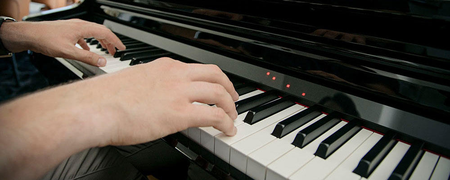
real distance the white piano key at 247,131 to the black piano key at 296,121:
69 mm.
